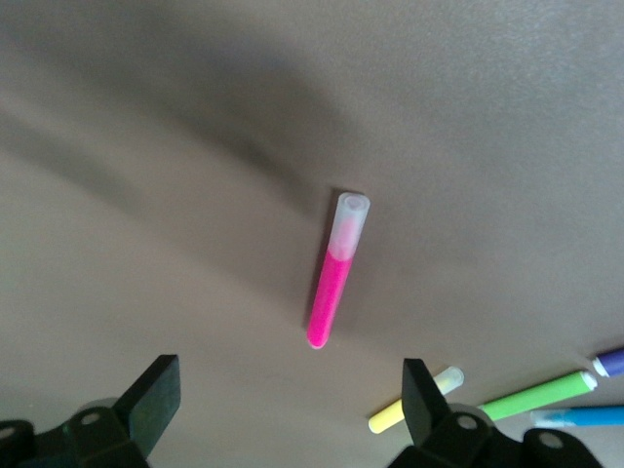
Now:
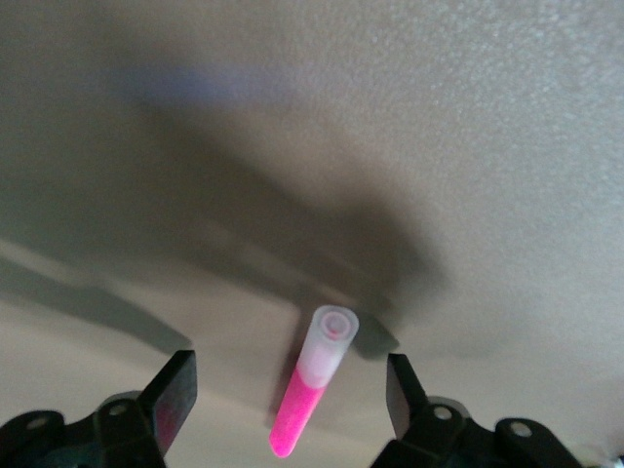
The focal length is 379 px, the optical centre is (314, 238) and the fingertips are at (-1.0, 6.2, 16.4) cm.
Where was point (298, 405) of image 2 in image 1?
[330, 284]
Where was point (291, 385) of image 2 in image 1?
[322, 269]
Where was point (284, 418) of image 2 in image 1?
[318, 302]
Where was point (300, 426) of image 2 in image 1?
[333, 305]
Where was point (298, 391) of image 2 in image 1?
[328, 269]
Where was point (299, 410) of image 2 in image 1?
[331, 289]
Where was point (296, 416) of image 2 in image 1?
[329, 296]
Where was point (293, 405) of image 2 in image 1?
[326, 286]
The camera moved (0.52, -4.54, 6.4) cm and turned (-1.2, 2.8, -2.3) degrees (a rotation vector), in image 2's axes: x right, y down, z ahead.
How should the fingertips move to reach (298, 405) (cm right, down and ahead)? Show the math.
Match in image 1: (330, 284)
Lens distortion: small
Corrected for the turn = (330, 284) rotated by (1.2, -2.8, 2.3) degrees = (310, 276)
Shift in y = 276 - 405 = -129 px
Pixels from centre = 276 - 238 = 38 px
Depth = (focal length * move down - pixels from centre * move ahead) / shift = (379 * (-4.54) - 38 * 6.4) / (-129) = (-1720.66 - 243.2) / (-129) = -1963.86 / (-129) = 15.2 cm
Right of the camera = (x - centre x) * depth / focal length = (298 - 314) * 15.2 / 379 = -0.6 cm
Down from the camera = (y - centre y) * depth / focal length = (405 - 238) * 15.2 / 379 = 6.7 cm
From the fingertips = (right, down, depth) - fingertips = (-0.6, 6.7, 15.2) - (-1.0, 6.2, 16.4) = (0.4, 0.5, -1.2) cm
Would closing now pinch that exact spot? yes
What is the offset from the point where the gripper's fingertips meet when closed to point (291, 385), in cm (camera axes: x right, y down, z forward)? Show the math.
Match in image 1: (322, 269)
Lens distortion: small
Corrected for the turn = (322, 269) rotated by (1.2, -2.8, 2.3) degrees = (302, 261)
Shift in y = 261 - 385 = -124 px
Pixels from centre = 261 - 238 = 23 px
Depth = (focal length * move down - pixels from centre * move ahead) / shift = (379 * (-4.54) - 23 * 6.4) / (-124) = (-1720.66 - 147.2) / (-124) = -1867.86 / (-124) = 15.1 cm
Right of the camera = (x - centre x) * depth / focal length = (291 - 314) * 15.1 / 379 = -0.9 cm
Down from the camera = (y - centre y) * depth / focal length = (385 - 238) * 15.1 / 379 = 5.9 cm
From the fingertips = (right, down, depth) - fingertips = (-0.9, 5.9, 15.1) - (-1.0, 6.2, 16.4) = (0.1, -0.3, -1.3) cm
Would closing now pinch that exact spot? yes
